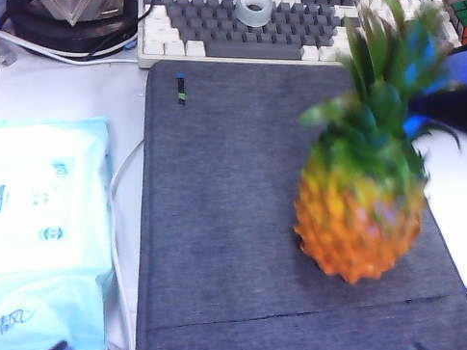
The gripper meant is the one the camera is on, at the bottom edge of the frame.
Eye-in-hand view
1. What lateral correction lines the TCP up with the pineapple?
Options: left by 6.3 cm | right by 6.3 cm
right by 6.3 cm
2. How far is the wipes pack near (38, 260) displaced sideways from the gripper fingers?
Options: right by 16.0 cm | left by 16.0 cm
left by 16.0 cm
3. Quick check: fingertips to the pineapple, along the approach axis, how far?
Options: 19.4 cm | 6.7 cm | 11.4 cm
19.4 cm
4. What advance is still needed to bring the fingertips level with the wipes pack near (38, 260)?
Options: 17.0 cm | 10.9 cm
17.0 cm
